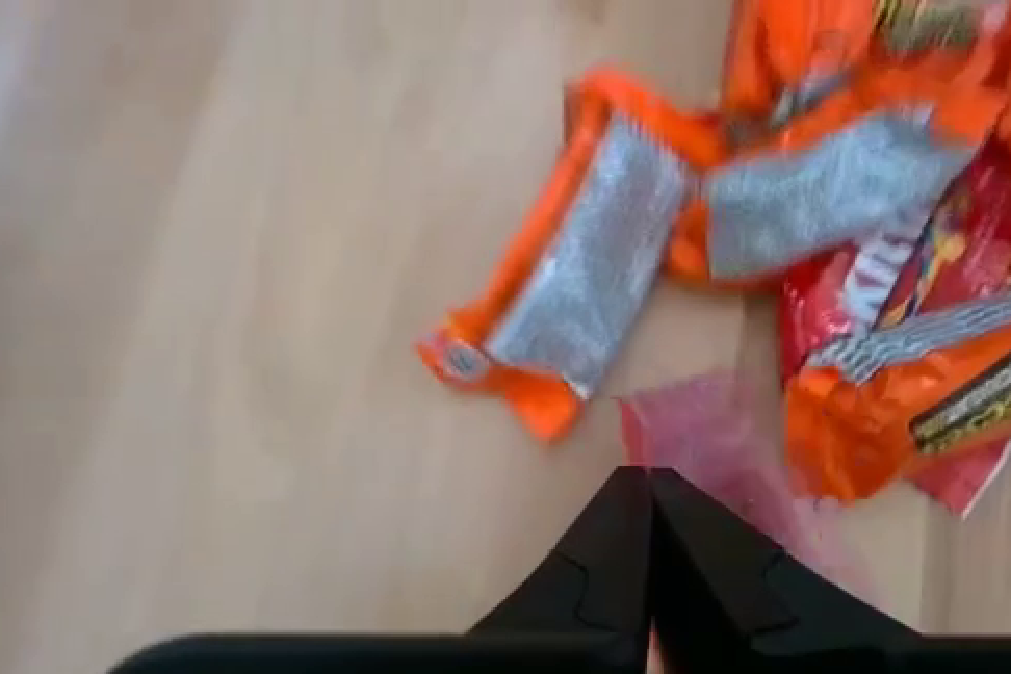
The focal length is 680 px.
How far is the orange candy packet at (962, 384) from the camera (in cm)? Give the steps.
True size ≈ 2.9 cm
Opposite edges: (946, 310), (976, 443)
Size in pixels = √((976 − 946)² + (443 − 310)²) = 136 px
Depth = focal length × true size / size in pixels = 680 × 2.9 / 136 = 14.5 cm
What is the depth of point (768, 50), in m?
0.149
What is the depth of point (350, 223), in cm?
16.5
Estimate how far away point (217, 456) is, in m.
0.151
